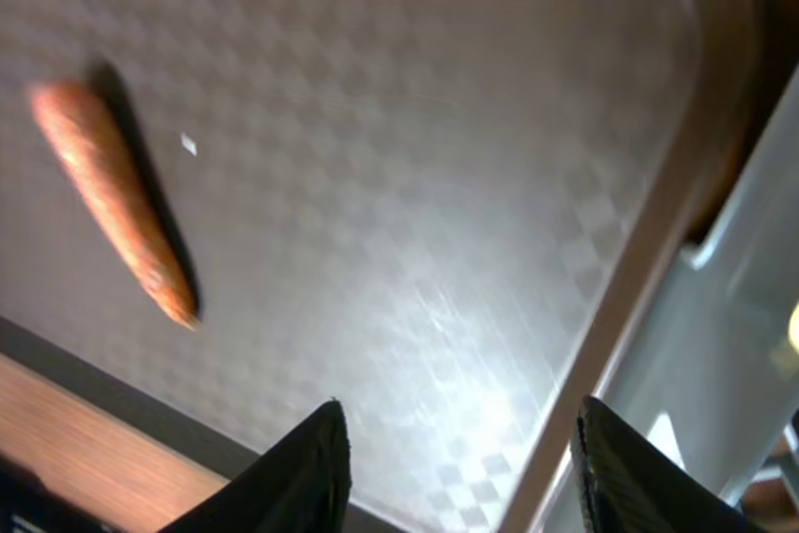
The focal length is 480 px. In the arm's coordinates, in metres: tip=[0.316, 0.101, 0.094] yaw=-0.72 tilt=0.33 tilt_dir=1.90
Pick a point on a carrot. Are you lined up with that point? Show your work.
Carrot: pixel (70, 111)
Spot straight below the gripper: (528, 285)
Error right in the picture ≈ -0.203 m
Error up in the picture ≈ 0.066 m
Picture right, in the arm's axes = (cos(yaw), sin(yaw)) = (cos(-0.72), sin(-0.72)) = (0.752, -0.659)
Picture up, in the arm's axes = (-sin(yaw), cos(yaw)) = (0.659, 0.752)
Move = error right · picture right + error up · picture up = -0.203 · (0.752, -0.659) + 0.066 · (0.659, 0.752) = (-0.109, 0.183) m
Target = tip + move = (0.316, 0.101) + (-0.109, 0.183) = (0.207, 0.284) m
Distance to move = √((-0.109)² + 0.183²) = 0.213 m
Lined up (within 0.02 m)? 0.213 ≥ 0.02, so no
